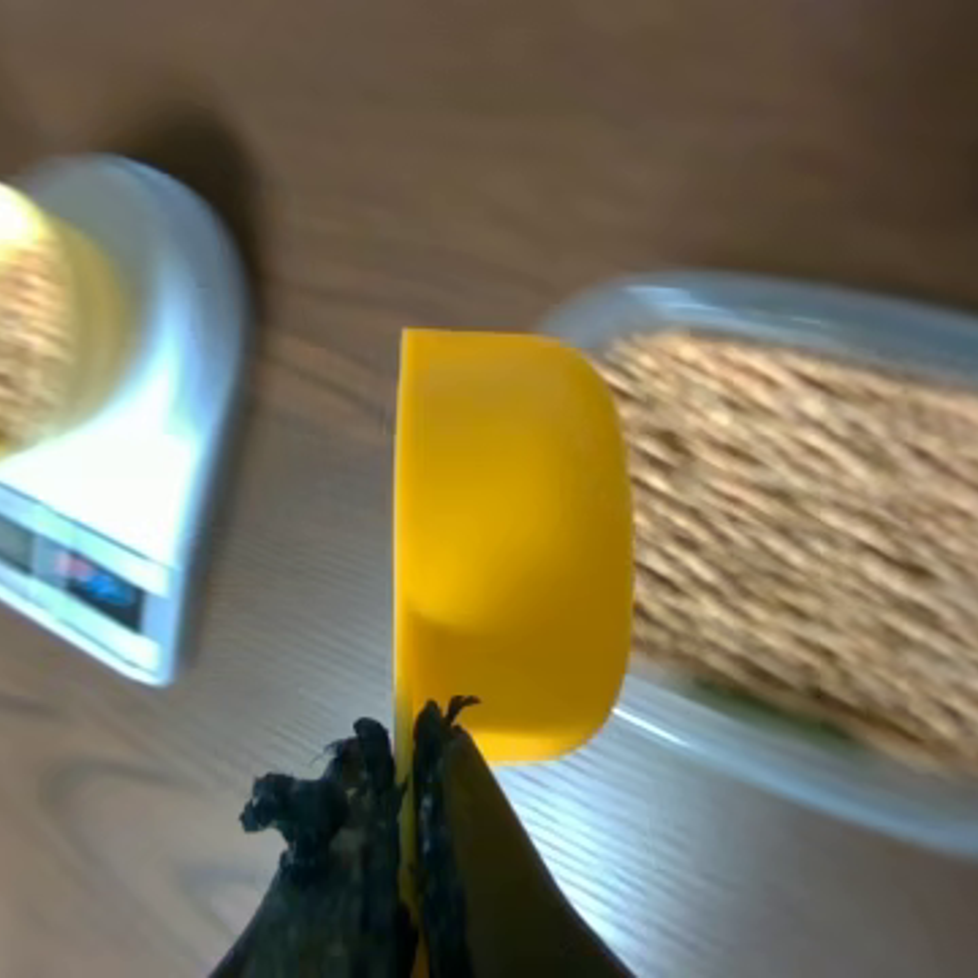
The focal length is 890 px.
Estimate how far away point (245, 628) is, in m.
0.388
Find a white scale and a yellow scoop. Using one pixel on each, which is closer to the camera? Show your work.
White scale: pixel (74, 528), depth ≈ 40.9 cm
Yellow scoop: pixel (514, 514), depth ≈ 11.5 cm
Depths: 11.5 < 40.9
Closer: yellow scoop
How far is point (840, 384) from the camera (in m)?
0.227
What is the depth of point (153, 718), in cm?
41.8
